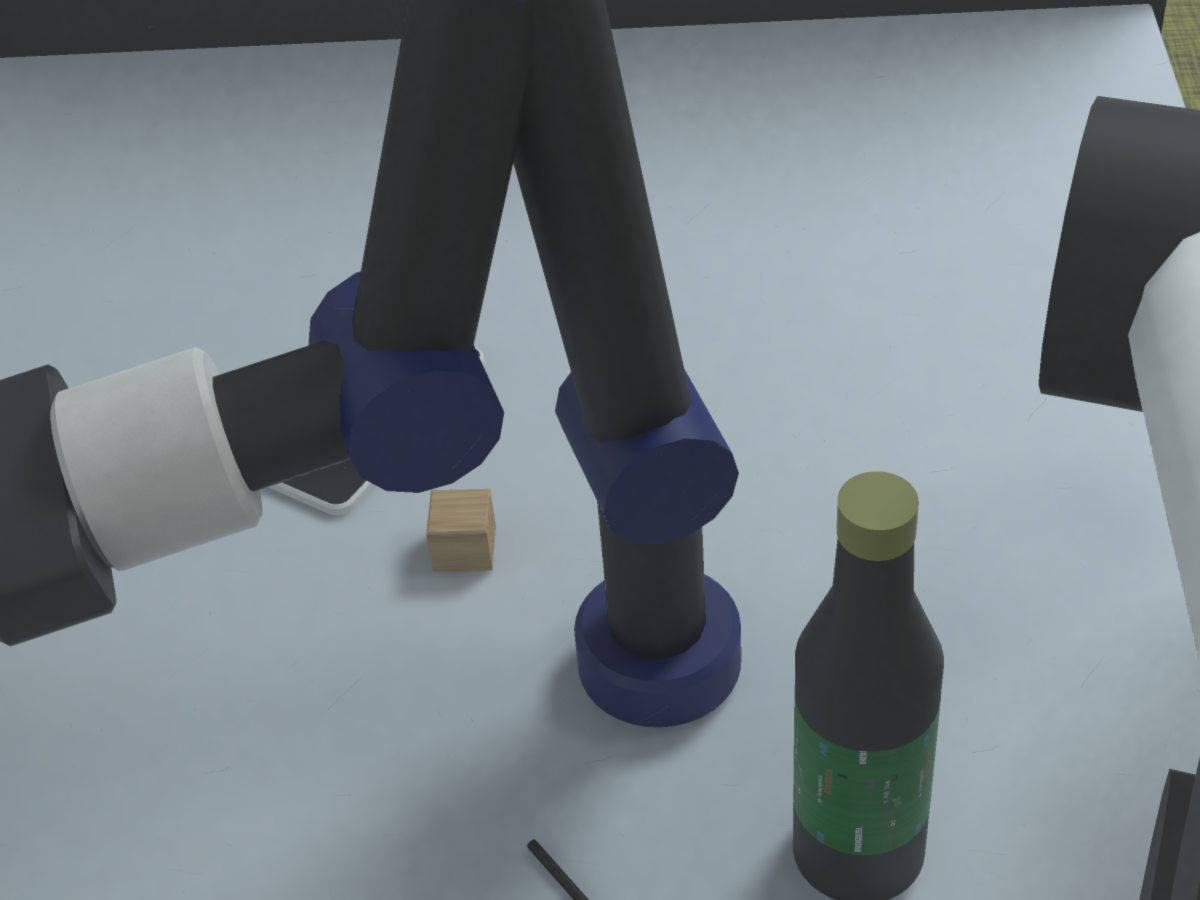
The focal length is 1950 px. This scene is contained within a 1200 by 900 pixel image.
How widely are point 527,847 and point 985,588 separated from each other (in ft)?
0.893

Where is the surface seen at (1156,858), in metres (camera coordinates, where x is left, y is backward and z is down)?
(-0.180, -0.631, 0.132)

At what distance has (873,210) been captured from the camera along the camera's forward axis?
1.211m

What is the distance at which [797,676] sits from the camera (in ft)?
2.597

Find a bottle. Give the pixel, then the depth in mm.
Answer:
(867,705), 769 mm

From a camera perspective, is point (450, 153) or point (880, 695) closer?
point (450, 153)

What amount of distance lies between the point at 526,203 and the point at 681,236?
0.470m

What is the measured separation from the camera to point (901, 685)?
767 mm

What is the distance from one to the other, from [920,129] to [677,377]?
1.695ft

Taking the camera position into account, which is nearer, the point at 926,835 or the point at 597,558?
the point at 926,835

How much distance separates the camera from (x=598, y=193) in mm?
726

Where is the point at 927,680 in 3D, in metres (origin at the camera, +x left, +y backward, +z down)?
(-0.130, -0.774, 0.091)

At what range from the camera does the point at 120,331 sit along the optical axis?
1175 mm

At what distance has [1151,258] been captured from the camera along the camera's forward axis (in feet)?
2.118

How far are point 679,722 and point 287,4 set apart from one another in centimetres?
66.1

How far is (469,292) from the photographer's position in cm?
72.5

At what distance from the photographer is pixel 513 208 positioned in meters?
1.235
